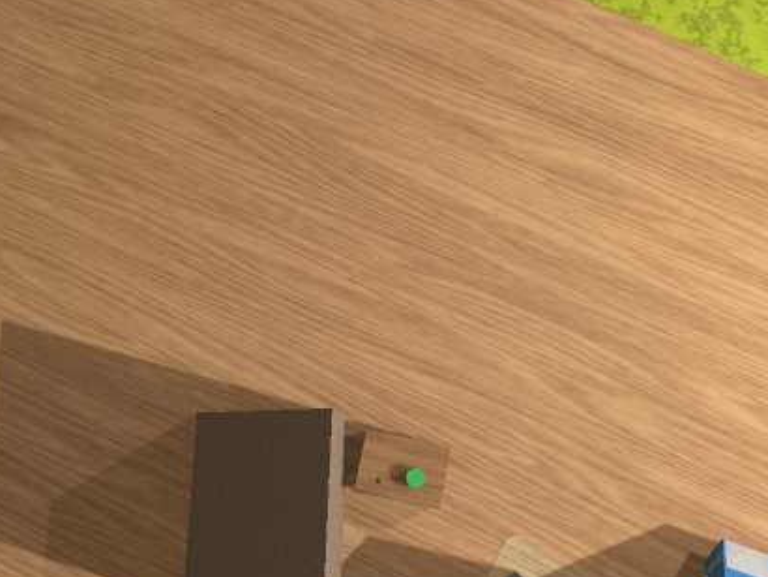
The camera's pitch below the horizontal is 80 deg.
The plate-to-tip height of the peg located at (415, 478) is 0.008 meters.
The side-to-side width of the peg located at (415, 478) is 0.015 meters.
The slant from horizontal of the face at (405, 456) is 0 deg.
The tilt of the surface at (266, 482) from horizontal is 52 deg.
